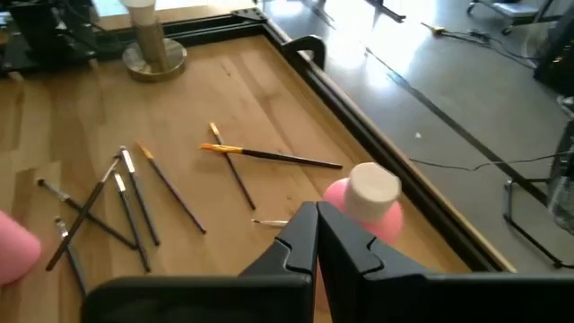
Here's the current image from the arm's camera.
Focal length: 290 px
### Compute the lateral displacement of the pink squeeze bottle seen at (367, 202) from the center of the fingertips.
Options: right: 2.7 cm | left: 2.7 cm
right: 2.7 cm

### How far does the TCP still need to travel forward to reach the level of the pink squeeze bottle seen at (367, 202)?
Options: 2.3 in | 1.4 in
1.4 in

